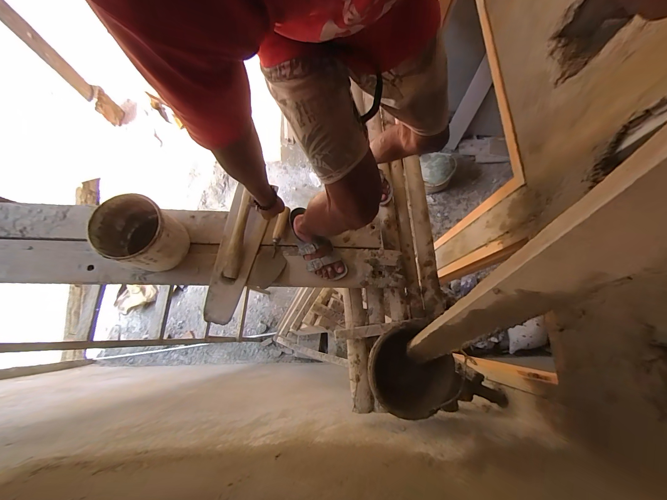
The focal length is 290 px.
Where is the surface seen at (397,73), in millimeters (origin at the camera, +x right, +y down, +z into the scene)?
(127, -347, 562)

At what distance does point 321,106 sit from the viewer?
44.9 cm

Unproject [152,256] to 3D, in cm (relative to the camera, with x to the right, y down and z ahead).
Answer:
(-49.1, 1.8, 77.9)

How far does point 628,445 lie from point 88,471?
3.981ft

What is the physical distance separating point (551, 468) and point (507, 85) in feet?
3.709

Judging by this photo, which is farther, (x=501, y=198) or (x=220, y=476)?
(x=501, y=198)

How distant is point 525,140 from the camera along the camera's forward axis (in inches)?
34.99

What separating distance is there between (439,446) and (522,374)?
40.2 centimetres

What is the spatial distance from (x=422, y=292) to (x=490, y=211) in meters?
0.410

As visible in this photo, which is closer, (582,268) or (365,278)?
(582,268)

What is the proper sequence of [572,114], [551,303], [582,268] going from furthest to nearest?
[572,114] → [551,303] → [582,268]

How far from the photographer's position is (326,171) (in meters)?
0.495

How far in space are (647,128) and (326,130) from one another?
2.068 feet

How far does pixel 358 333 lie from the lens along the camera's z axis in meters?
0.944

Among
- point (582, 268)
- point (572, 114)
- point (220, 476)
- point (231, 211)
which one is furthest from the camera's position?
point (231, 211)

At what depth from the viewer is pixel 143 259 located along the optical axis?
2.516ft

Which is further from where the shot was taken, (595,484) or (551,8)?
(551,8)

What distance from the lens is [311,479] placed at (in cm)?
60.4

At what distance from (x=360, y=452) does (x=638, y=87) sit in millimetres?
1010

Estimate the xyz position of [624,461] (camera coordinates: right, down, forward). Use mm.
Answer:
(615, 447, 604)

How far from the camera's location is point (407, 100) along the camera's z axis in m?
0.590

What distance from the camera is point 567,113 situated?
737 mm

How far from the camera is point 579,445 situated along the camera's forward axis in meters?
0.691
